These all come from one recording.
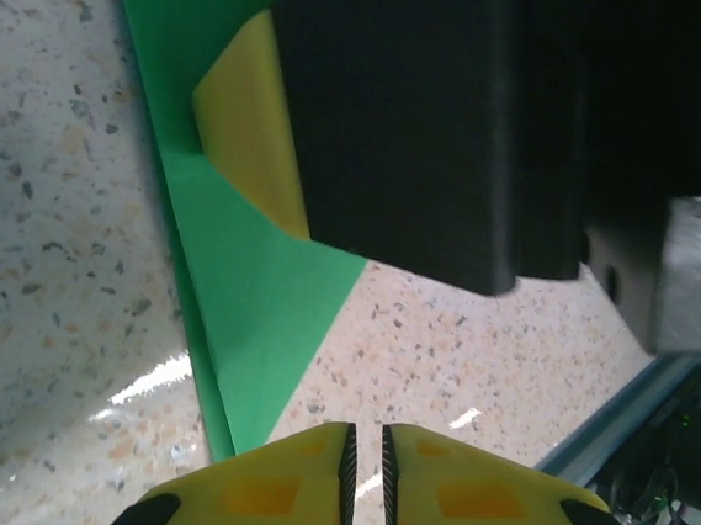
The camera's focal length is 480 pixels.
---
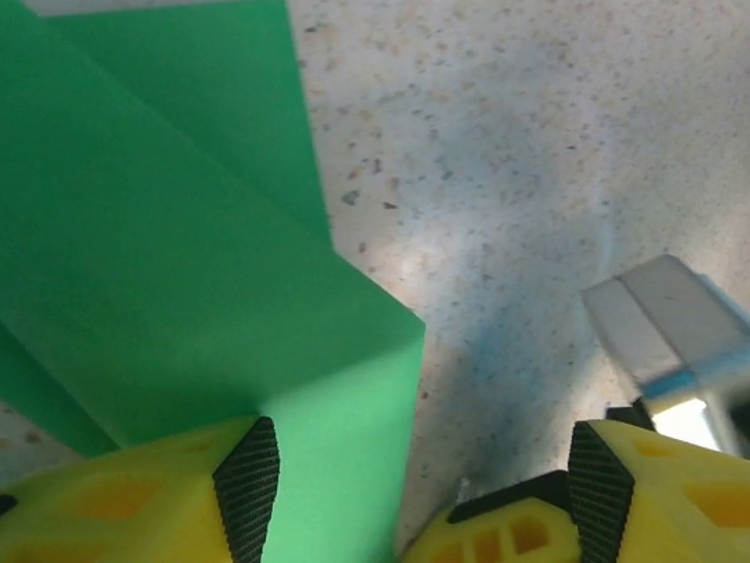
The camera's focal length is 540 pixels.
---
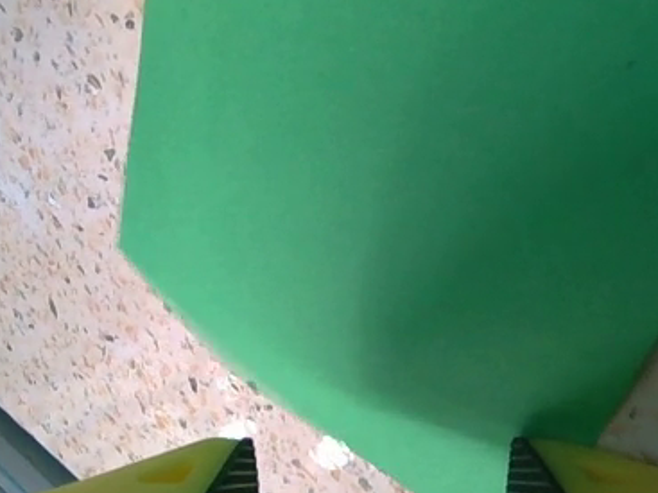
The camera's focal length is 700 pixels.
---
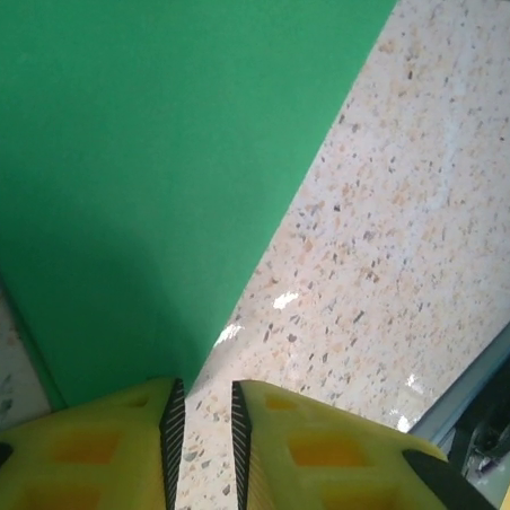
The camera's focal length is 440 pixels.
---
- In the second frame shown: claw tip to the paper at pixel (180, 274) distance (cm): 4.9
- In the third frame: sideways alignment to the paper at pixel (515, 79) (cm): 1.4 to the right
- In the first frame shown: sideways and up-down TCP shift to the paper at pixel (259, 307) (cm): 2.9 to the left, 0.8 up
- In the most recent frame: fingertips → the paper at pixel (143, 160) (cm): 5.3
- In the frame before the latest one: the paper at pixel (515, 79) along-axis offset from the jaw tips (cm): 0.8
